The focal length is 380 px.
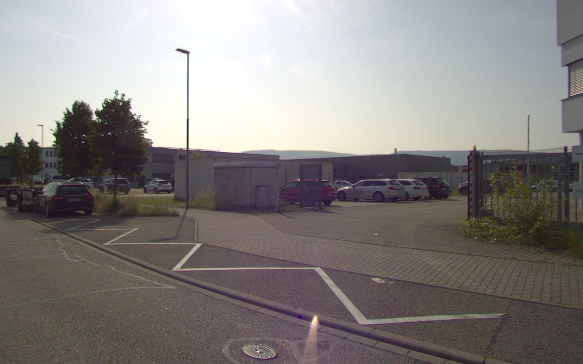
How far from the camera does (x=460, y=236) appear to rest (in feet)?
31.8

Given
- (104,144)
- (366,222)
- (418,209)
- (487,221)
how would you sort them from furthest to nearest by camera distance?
1. (418,209)
2. (104,144)
3. (366,222)
4. (487,221)

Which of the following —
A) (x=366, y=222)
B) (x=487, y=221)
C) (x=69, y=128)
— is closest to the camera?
(x=487, y=221)

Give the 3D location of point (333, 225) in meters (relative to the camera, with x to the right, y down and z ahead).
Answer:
(1.34, 1.37, 12.54)

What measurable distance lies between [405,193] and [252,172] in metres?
11.4

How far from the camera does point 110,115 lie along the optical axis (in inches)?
680

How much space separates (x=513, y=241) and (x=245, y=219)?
8874mm

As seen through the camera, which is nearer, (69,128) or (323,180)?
(323,180)

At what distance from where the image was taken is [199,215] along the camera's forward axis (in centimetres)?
1641

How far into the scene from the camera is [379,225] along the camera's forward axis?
40.7 ft

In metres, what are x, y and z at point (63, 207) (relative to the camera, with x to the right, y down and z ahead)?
(-9.41, 1.03, 15.04)

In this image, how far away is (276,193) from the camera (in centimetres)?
1942

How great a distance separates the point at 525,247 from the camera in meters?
8.28

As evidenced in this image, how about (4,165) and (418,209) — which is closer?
(418,209)

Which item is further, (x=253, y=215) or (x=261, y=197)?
(x=261, y=197)

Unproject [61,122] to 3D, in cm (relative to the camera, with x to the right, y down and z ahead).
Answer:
(-1411, -354, 2212)

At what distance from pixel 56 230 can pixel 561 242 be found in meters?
14.0

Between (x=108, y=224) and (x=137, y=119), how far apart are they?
6.31m

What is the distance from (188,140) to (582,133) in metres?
18.6

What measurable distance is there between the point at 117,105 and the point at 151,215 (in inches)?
224

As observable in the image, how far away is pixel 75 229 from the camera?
12461mm

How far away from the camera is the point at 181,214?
56.5ft

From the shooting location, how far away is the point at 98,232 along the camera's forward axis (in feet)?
37.0
